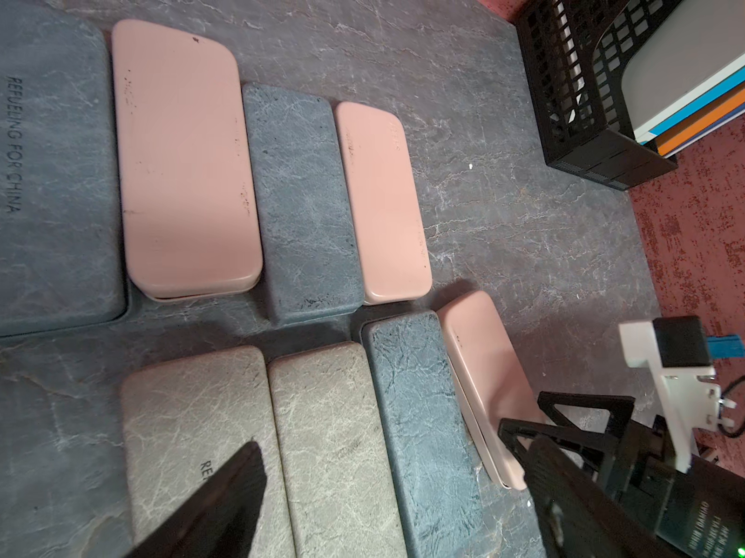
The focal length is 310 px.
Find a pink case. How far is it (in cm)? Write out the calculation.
Position in the image: (187, 192)
Endpoints: (167, 27), (198, 297)
Size in pixels = sqrt((198 - 167)**2 + (297 - 27)**2) = 272 px
Actual size ~ 16.6 cm
Depth = focal length * actual size / size in pixels = 310 * 16.6 / 272 = 18.9 cm
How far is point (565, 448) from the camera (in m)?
0.215
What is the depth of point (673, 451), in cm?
21.0
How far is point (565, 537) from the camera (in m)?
0.078
